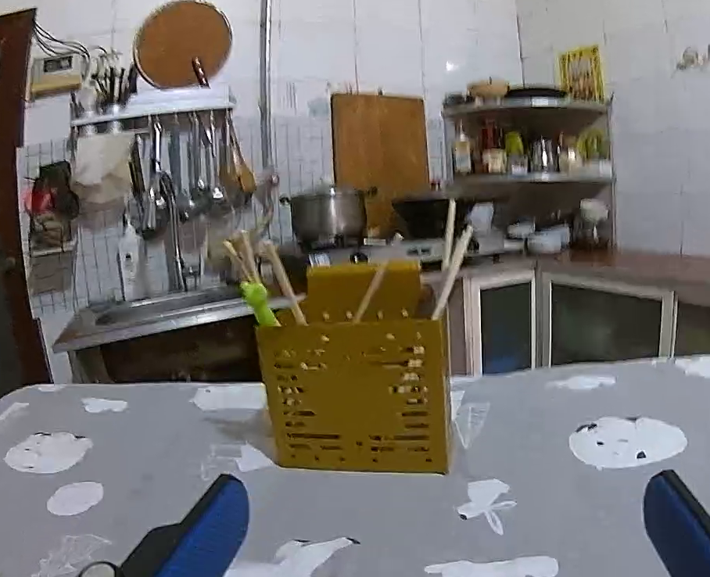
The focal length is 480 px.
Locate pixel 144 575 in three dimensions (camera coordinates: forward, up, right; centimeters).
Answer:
(6.8, -4.8, -3.9)

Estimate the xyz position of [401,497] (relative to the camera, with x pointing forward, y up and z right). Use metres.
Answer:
(0.340, -0.158, 0.032)

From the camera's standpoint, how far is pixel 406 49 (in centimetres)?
196.2

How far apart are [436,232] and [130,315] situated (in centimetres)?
106.0

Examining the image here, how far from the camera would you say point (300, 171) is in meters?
1.829

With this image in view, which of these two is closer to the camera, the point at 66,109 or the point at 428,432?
the point at 428,432

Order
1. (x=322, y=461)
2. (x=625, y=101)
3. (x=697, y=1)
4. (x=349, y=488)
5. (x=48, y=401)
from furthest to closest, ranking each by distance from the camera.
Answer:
1. (x=625, y=101)
2. (x=697, y=1)
3. (x=48, y=401)
4. (x=322, y=461)
5. (x=349, y=488)

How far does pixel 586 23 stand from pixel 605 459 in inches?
87.39

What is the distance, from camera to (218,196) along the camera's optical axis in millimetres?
1621

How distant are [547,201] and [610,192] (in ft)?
1.071

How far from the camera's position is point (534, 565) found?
24.3cm

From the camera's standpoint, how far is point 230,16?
162.6 cm

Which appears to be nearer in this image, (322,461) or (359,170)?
(322,461)

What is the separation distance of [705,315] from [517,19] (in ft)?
6.295

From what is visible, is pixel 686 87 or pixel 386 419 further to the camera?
pixel 686 87

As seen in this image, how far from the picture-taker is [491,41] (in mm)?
2152

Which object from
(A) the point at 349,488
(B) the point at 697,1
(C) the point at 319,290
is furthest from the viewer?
(B) the point at 697,1

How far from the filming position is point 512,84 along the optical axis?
223.8 cm

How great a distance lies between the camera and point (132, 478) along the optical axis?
0.393 metres

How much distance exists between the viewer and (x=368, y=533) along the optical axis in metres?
0.301

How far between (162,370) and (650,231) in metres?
1.876

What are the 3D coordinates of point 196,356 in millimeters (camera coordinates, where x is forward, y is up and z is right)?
(1250, -175, -434)

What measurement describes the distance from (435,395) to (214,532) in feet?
0.958
